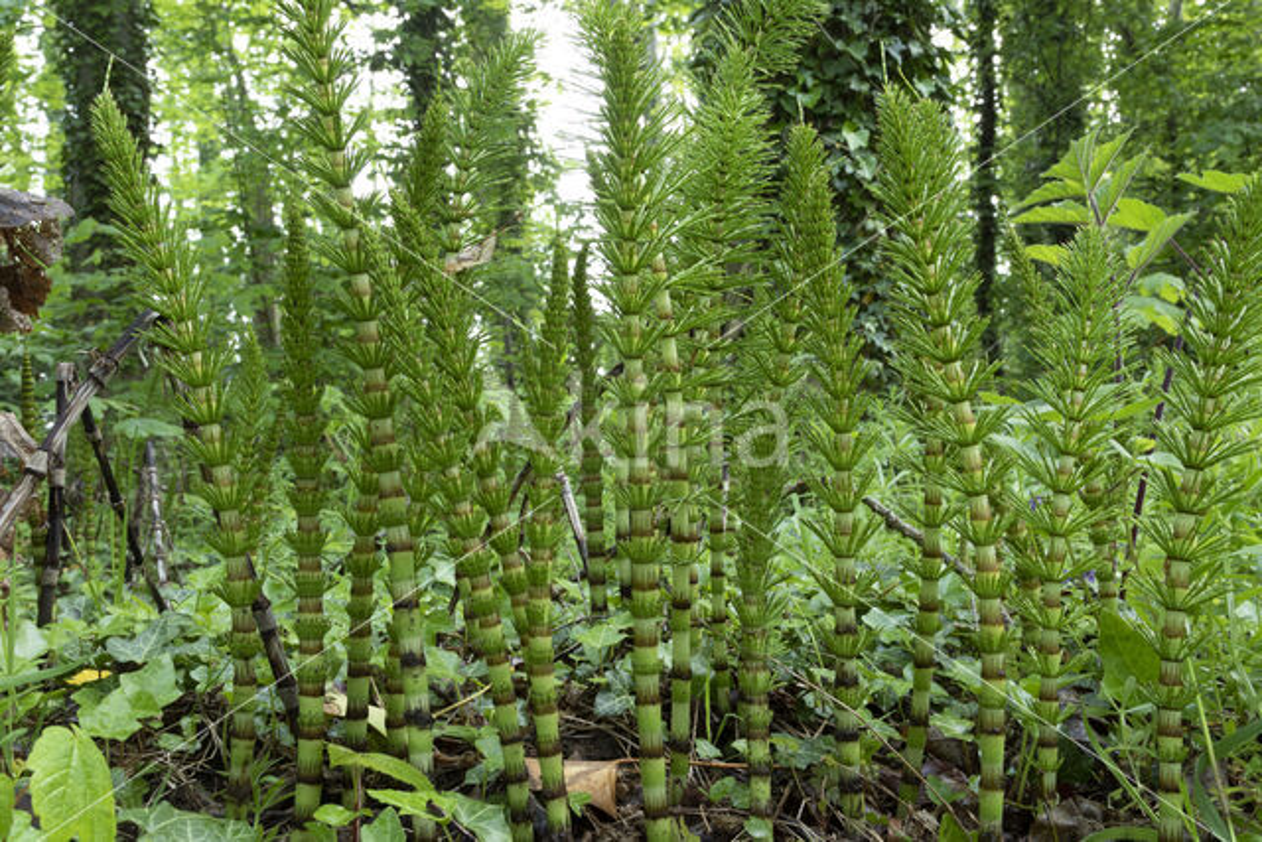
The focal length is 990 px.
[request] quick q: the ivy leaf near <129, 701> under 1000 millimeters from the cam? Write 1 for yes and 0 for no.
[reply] 1
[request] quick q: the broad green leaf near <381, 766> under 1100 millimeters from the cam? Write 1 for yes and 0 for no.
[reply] 1
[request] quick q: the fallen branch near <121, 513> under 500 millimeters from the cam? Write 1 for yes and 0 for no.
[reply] 0
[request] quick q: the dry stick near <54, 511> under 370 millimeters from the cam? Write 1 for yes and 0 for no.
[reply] 0
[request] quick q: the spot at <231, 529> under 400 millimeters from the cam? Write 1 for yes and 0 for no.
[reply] 0
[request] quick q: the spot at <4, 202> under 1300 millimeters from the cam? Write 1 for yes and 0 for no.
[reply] 1
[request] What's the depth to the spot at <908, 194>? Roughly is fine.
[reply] 482 millimeters
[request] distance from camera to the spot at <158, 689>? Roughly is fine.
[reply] 575 millimeters
